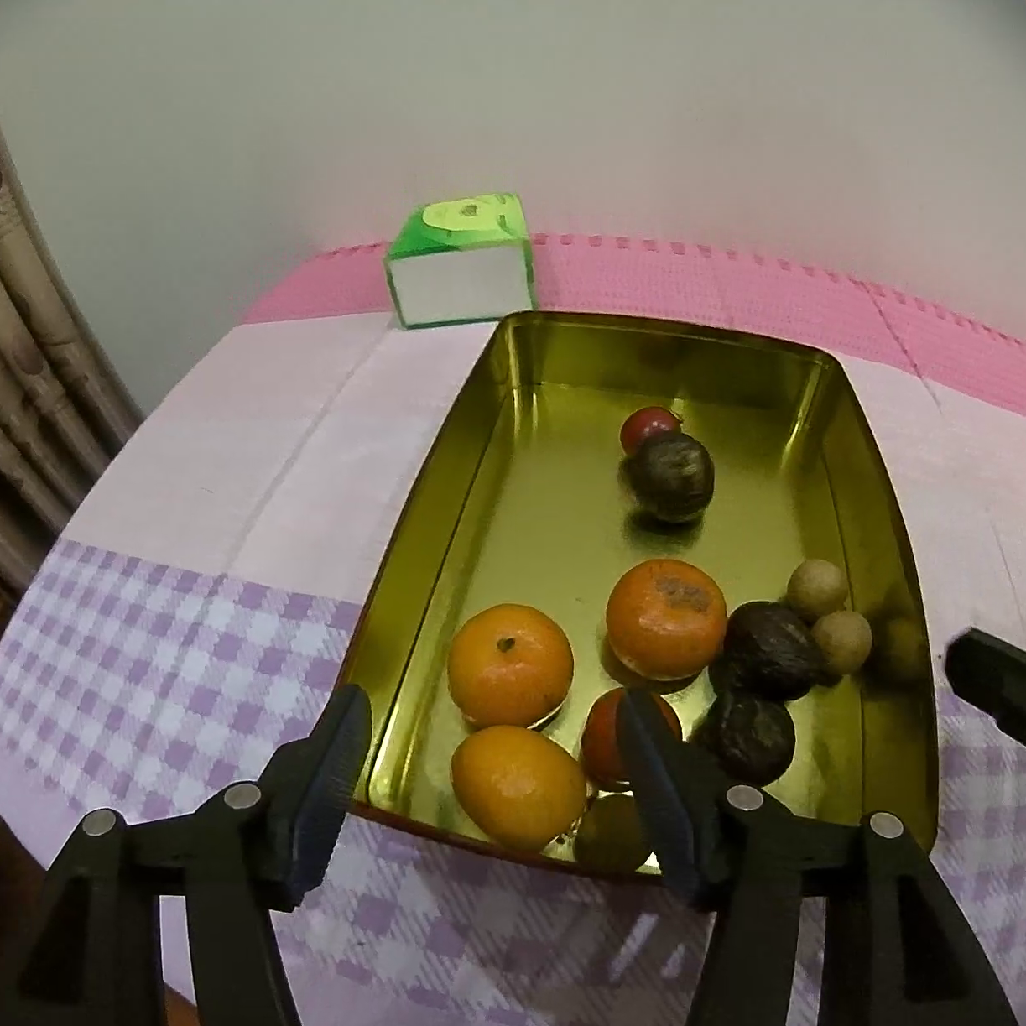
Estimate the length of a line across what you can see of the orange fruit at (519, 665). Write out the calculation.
Actual size ≈ 3.9 cm
Endpoints: (447, 665), (573, 665)
Apparent size = 573 − 447 = 126 px
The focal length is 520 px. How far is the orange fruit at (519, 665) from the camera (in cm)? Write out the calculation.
Distance from the camera = focal length × actual size / apparent size = 520 × 3.9 / 126 = 16.1 cm
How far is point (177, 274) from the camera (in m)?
0.54
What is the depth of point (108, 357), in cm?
70.5
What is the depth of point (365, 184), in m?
0.42
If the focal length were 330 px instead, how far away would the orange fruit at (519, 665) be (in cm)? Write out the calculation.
Distance from the camera = focal length × actual size / apparent size = 330 × 3.9 / 126 = 10.2 cm
